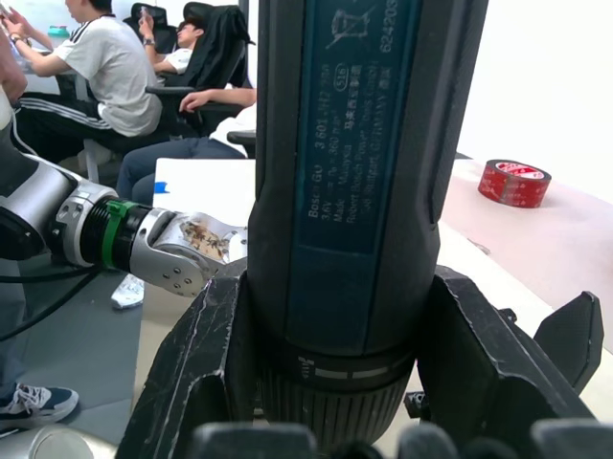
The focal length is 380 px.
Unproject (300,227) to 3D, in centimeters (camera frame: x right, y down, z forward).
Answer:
(-0.1, -0.1, 6.3)

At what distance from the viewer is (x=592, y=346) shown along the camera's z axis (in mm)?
167

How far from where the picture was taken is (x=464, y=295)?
0.231 feet

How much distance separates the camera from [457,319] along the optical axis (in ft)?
0.217

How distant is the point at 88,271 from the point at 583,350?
319 millimetres

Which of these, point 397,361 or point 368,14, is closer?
point 368,14

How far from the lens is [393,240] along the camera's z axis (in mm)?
62

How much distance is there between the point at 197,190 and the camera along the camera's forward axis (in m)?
0.552

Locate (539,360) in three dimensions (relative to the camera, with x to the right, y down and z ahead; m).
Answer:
(0.036, 0.020, 0.058)

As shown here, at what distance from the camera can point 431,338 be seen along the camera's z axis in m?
0.076

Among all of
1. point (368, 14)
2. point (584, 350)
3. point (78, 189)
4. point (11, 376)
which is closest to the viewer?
point (368, 14)

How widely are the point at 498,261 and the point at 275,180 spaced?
0.458 meters

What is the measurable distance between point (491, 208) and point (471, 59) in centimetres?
60.4

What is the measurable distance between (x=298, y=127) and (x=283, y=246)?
0.066 ft

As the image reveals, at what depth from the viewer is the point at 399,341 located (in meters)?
0.073

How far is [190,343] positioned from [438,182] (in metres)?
0.049

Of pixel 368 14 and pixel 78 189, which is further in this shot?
pixel 78 189

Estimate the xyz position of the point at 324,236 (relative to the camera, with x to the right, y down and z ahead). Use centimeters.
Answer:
(0.3, 0.1, 6.3)

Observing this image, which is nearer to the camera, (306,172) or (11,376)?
(306,172)

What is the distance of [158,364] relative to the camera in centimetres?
6.0

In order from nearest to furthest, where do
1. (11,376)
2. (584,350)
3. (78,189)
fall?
(584,350), (78,189), (11,376)

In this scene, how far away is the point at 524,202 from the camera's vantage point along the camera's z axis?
61.4 centimetres

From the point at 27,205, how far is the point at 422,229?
0.932 feet
